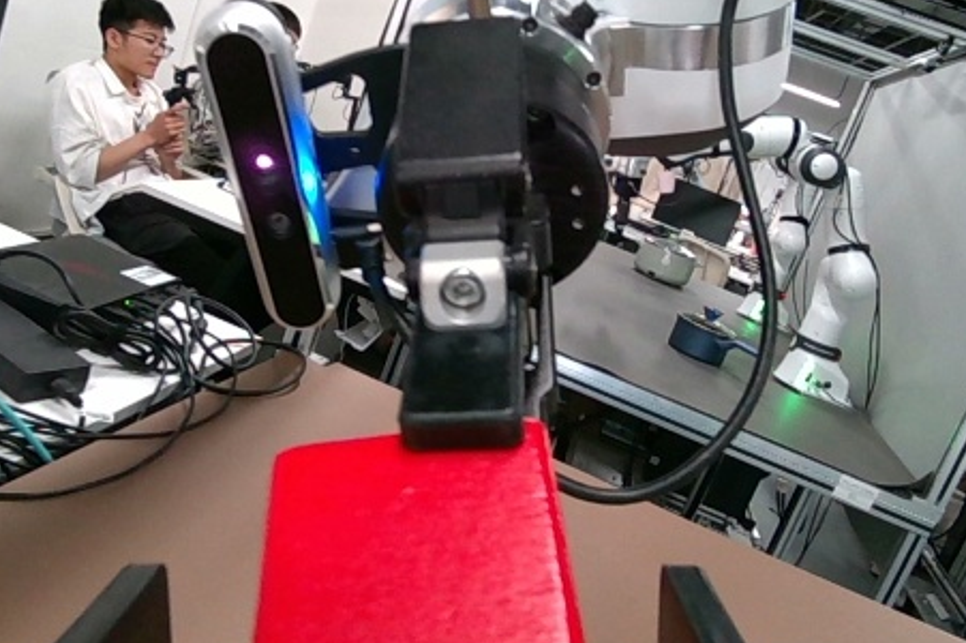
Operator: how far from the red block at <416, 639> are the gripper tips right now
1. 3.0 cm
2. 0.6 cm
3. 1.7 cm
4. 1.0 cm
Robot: 1
